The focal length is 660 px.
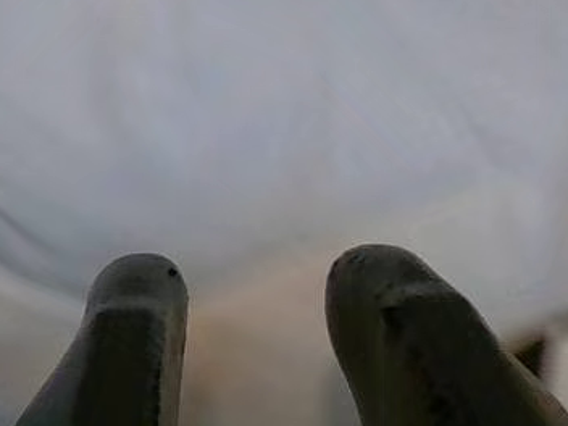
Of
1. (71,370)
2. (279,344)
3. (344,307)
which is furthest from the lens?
(279,344)

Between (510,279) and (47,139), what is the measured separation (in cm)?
9.9

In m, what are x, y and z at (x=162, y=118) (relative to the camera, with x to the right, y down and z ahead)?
(-0.027, -0.020, 0.142)

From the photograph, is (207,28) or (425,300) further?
(207,28)

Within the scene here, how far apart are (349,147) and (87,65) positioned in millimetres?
61

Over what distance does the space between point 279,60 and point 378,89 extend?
0.023 m

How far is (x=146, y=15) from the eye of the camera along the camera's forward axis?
6.06 inches

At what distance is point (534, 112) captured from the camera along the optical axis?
15.5 centimetres

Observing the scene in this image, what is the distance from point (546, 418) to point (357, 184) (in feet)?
0.257

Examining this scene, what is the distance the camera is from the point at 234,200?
136 mm

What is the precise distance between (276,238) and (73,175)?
0.045 metres

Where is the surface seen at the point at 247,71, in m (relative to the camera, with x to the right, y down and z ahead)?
(-0.008, -0.031, 0.149)

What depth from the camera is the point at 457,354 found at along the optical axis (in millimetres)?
70

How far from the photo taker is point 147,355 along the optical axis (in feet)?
0.225

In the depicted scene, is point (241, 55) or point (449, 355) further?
point (241, 55)

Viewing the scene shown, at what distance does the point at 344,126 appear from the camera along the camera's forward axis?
5.72 inches

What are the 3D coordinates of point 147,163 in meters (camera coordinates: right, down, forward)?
(-0.029, -0.010, 0.138)

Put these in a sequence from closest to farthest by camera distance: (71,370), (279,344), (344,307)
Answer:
(71,370) < (344,307) < (279,344)

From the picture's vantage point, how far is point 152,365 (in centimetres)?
6.7

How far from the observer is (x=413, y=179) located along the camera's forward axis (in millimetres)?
141

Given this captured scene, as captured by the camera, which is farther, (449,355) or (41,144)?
(41,144)

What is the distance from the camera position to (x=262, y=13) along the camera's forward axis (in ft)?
0.522

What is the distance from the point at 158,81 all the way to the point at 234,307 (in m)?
0.054
